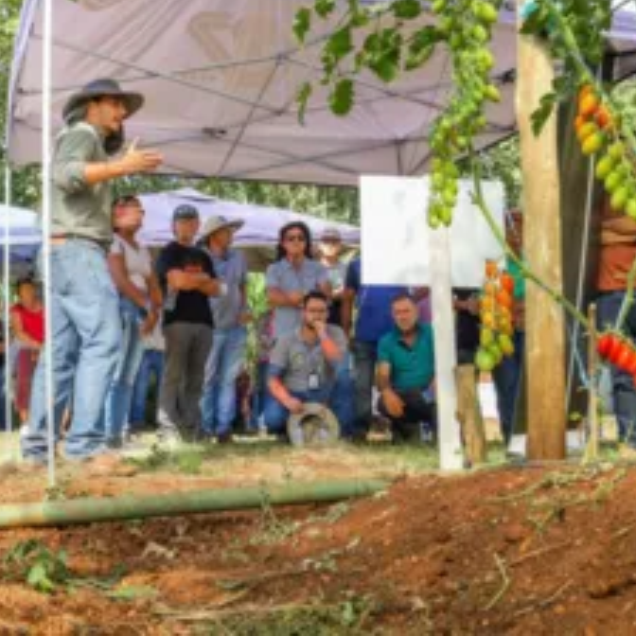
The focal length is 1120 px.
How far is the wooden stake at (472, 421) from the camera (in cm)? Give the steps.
Edges: (463, 363), (476, 465)
True size ~ 30.7 cm
Apparent size = sqrt((476 - 463)**2 + (465 - 363)**2) = 103 px
Depth = focal length * true size / apparent size = 1120 * 30.7 / 103 = 333.8 cm
